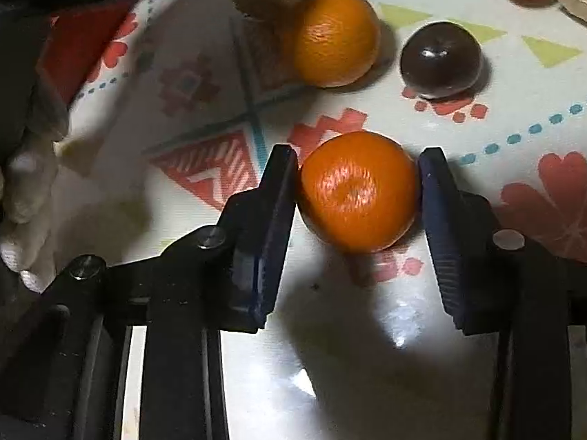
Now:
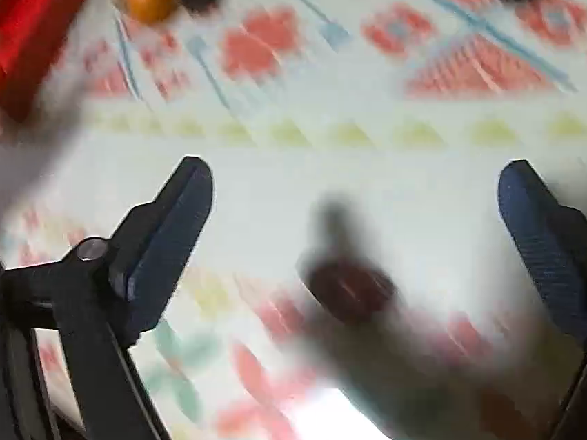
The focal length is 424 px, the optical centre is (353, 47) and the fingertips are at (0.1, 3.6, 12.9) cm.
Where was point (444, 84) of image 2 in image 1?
out of view
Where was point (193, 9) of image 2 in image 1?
[419, 79]
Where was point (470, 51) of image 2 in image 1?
out of view
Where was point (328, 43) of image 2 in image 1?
out of view
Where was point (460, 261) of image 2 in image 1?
out of view
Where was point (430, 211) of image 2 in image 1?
out of view
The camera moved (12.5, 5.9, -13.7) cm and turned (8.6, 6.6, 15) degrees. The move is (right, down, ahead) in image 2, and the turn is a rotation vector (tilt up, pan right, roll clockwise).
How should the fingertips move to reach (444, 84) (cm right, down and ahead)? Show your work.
In image 1: out of view, so can't triangulate
Depth ≈ 18.7 cm
Right of the camera = (x − centre x) × depth / focal length = (444 − 353) × 18.7 / 424 = 4.0 cm
Down from the camera = (y − centre y) × depth / focal length = (84 − 47) × 18.7 / 424 = 1.6 cm
From the fingertips = (right, down, depth) − fingertips = (4.0, 1.6, 18.7) − (0.1, 3.6, 12.9) = (3.9, -2.0, 5.8) cm
If I closed now, would that point be between the fingertips? no
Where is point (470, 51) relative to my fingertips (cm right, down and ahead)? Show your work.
In image 1: out of view, so can't triangulate
Depth ≈ 19.3 cm
Right of the camera ≈ 5.5 cm
Down from the camera ≈ 0.2 cm
From the fingertips = (right, down, depth) − fingertips = (5.5, 0.2, 19.3) − (0.1, 3.6, 12.9) = (5.4, -3.4, 6.4) cm
If I closed now, would that point be between the fingertips? no
